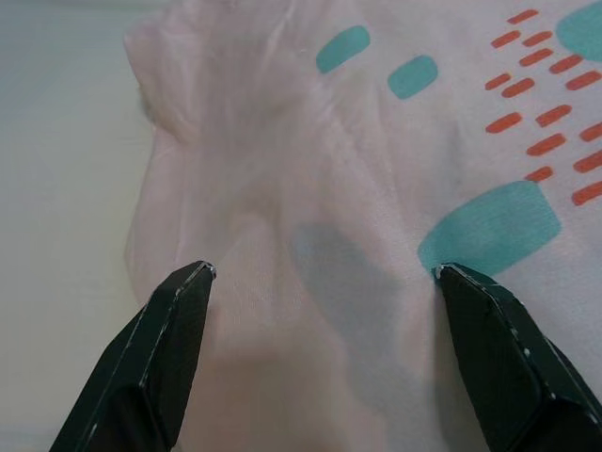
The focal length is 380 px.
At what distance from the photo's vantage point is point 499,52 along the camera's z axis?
0.387ft

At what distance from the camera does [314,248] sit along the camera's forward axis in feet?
0.418

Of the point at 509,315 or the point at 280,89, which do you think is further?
the point at 280,89

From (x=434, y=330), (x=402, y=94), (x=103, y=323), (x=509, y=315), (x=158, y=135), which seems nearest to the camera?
(x=509, y=315)

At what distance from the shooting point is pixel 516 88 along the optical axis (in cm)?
11.1

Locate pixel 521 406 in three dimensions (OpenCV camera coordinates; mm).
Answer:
(40, 33, 70)

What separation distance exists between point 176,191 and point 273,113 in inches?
4.15

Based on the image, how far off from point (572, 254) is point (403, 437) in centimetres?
6.2

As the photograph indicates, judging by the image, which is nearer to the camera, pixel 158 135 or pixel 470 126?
pixel 470 126

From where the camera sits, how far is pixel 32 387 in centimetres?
20.8

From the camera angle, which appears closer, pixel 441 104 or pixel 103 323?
pixel 441 104

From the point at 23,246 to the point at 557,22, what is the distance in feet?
1.029

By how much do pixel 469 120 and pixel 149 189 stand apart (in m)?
0.209

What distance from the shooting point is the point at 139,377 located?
6.7 centimetres

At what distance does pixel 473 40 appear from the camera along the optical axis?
123 mm

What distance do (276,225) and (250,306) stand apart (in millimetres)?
31

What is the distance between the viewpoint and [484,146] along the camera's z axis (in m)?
0.109

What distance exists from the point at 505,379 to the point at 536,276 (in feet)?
0.107

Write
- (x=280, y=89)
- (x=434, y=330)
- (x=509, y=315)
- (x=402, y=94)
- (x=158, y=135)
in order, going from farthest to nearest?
(x=158, y=135), (x=280, y=89), (x=402, y=94), (x=434, y=330), (x=509, y=315)

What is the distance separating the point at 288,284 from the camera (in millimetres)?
133

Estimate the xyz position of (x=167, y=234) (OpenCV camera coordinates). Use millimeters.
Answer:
(-78, 4, 224)

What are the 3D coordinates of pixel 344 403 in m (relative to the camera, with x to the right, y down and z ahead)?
(0.012, 0.050, 0.109)

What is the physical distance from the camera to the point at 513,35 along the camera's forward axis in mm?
119
